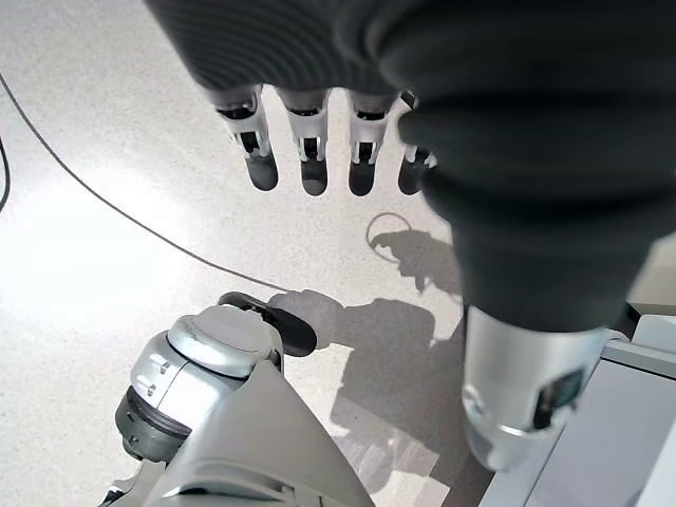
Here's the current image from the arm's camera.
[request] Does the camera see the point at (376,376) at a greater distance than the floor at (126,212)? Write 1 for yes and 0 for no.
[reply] 1
